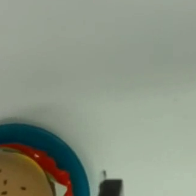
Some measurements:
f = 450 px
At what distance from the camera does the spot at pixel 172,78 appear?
Approximately 0.303 metres.

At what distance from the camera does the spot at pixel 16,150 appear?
Approximately 0.290 metres.

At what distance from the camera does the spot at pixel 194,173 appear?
Approximately 0.292 metres.

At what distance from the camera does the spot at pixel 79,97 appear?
Approximately 0.310 metres.

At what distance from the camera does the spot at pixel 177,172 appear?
Approximately 0.294 metres.

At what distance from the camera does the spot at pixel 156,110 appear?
Approximately 0.302 metres.

